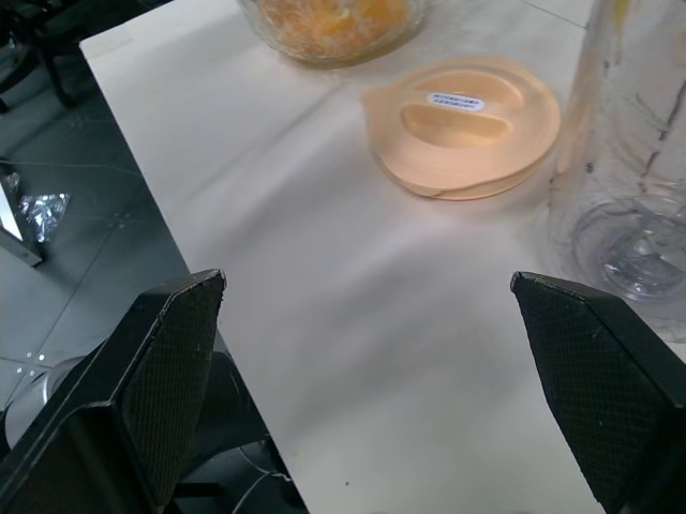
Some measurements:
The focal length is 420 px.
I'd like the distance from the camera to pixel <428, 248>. 25.9 cm
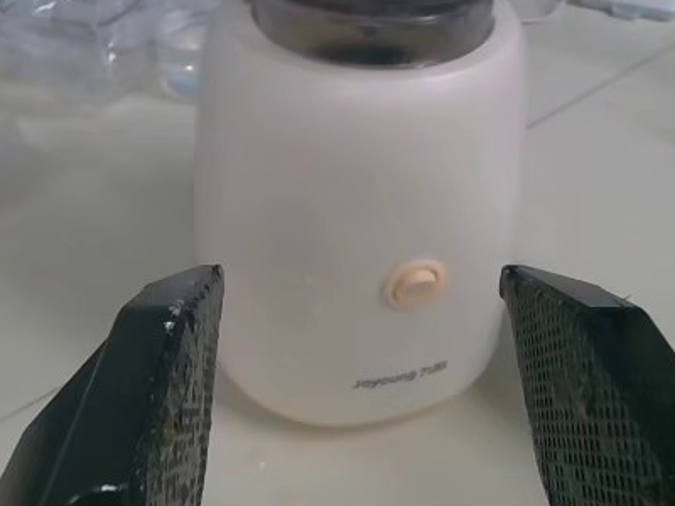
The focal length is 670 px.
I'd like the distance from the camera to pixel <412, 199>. 21.2 cm
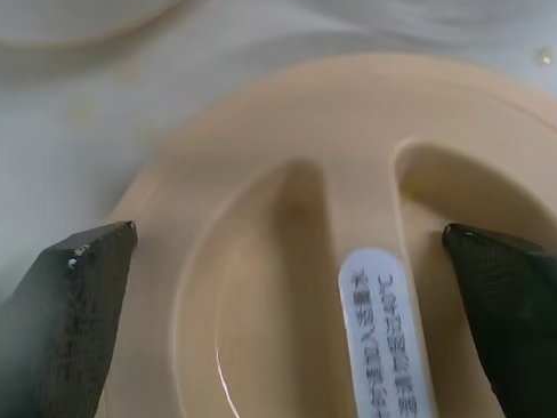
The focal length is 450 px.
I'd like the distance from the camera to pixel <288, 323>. 9.8 cm
